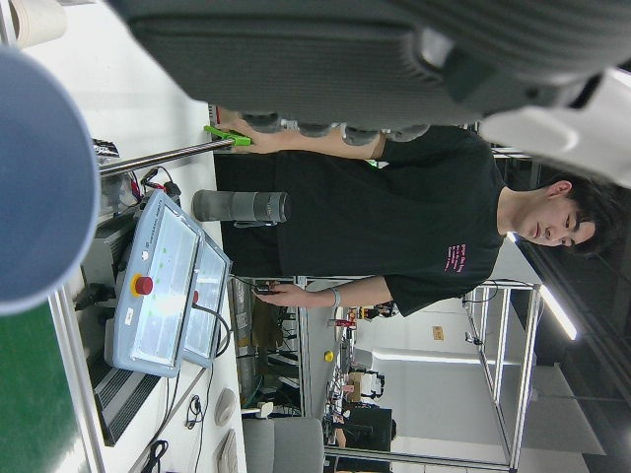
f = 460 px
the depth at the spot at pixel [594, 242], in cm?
107.9 cm
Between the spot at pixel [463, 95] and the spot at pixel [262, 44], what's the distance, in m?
0.039 m
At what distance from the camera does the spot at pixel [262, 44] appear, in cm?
8.4 cm
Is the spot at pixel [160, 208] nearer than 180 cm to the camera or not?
yes
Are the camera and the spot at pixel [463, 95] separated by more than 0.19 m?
no
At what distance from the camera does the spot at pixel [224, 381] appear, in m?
1.219 m
